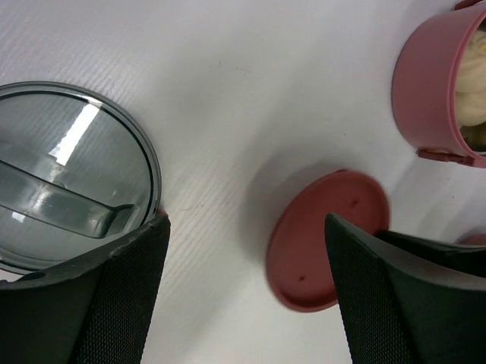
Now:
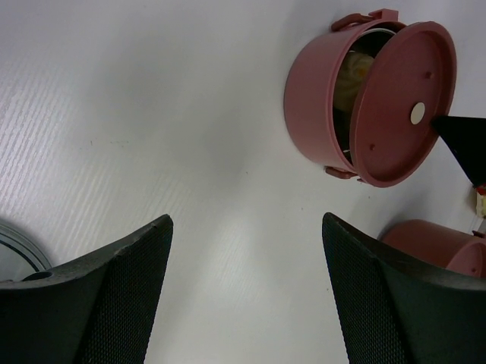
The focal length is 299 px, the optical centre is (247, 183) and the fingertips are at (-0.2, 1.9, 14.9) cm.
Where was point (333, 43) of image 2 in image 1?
[456, 21]
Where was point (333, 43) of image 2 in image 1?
[456, 21]
